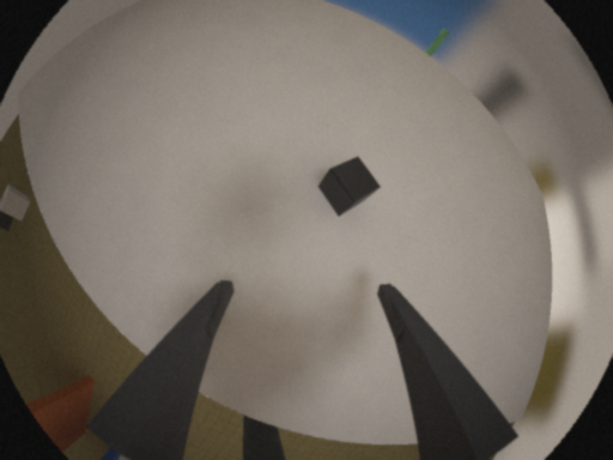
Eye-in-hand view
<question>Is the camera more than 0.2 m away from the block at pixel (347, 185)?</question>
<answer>No.</answer>
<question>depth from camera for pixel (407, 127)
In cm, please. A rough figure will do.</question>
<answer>Roughly 19 cm.</answer>
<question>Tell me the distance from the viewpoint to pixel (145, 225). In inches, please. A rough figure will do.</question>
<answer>Roughly 4 in.</answer>
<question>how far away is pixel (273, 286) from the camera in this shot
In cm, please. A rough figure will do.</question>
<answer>Roughly 11 cm.</answer>
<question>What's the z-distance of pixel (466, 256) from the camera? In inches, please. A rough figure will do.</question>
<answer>Roughly 6 in.</answer>
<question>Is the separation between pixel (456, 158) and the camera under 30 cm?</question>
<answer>Yes.</answer>
